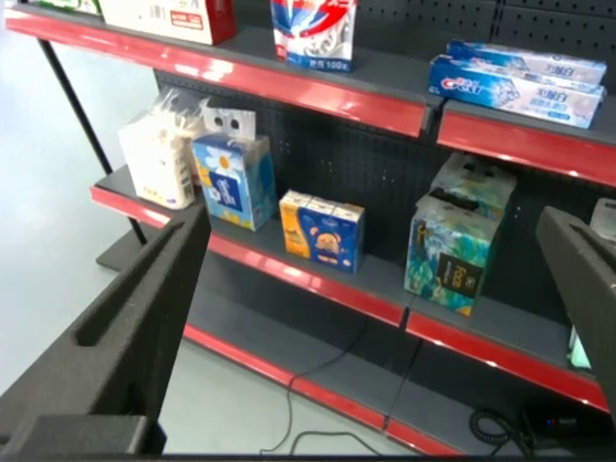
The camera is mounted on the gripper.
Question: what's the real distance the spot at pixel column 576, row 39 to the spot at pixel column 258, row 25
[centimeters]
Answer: The actual distance between the spot at pixel column 576, row 39 and the spot at pixel column 258, row 25 is close to 51.1 cm.

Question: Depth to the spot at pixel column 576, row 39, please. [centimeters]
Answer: The depth of the spot at pixel column 576, row 39 is 61.1 cm.

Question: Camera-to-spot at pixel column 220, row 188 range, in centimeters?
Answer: The spot at pixel column 220, row 188 is at a depth of 88.1 cm.

